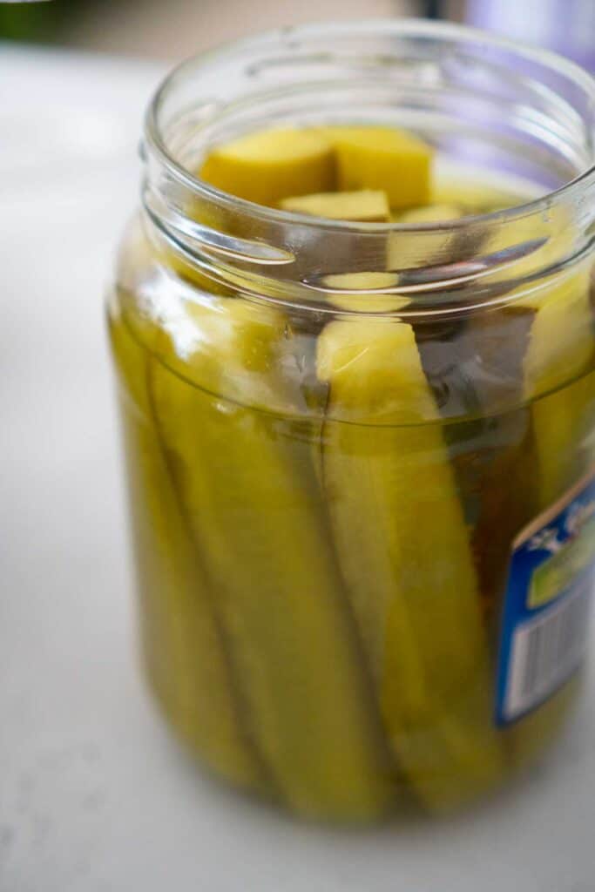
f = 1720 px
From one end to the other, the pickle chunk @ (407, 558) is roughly 9.2 cm.
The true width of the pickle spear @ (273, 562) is 2.4 cm.
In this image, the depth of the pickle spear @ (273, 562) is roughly 32.7 cm.
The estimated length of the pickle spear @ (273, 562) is 10.1 cm.
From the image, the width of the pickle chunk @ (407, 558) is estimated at 2.3 cm.
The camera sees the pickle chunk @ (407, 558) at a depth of 32.3 cm.
